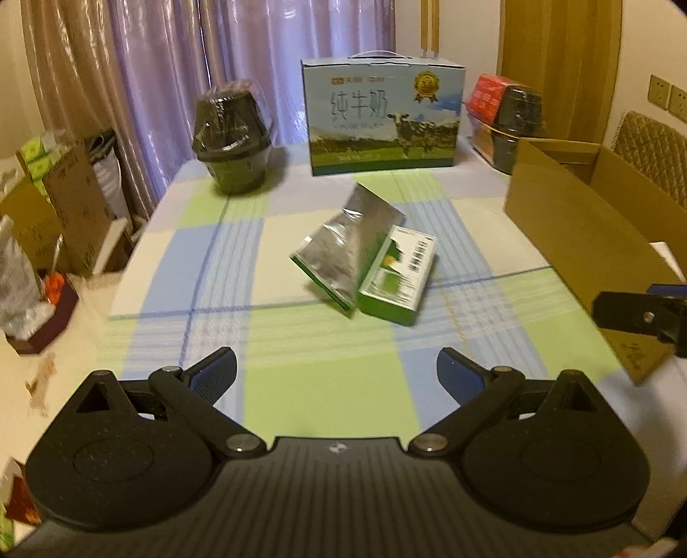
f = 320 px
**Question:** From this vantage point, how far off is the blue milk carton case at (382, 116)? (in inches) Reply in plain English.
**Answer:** That's 19.0 inches.

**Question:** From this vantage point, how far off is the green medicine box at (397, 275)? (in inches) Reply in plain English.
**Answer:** That's 12.9 inches.

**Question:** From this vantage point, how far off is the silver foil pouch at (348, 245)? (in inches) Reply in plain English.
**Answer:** That's 13.4 inches.

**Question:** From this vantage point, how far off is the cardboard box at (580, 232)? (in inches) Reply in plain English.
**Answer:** That's 11.7 inches.

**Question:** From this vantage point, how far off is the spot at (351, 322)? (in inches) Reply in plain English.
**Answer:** That's 12.8 inches.

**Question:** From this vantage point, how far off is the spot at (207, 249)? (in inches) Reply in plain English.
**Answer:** That's 16.5 inches.

